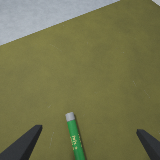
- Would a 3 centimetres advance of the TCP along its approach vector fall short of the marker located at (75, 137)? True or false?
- true
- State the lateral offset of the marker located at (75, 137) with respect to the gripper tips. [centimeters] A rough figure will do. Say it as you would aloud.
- left two centimetres
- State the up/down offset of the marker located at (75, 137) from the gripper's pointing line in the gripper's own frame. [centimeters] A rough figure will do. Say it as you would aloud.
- down six centimetres
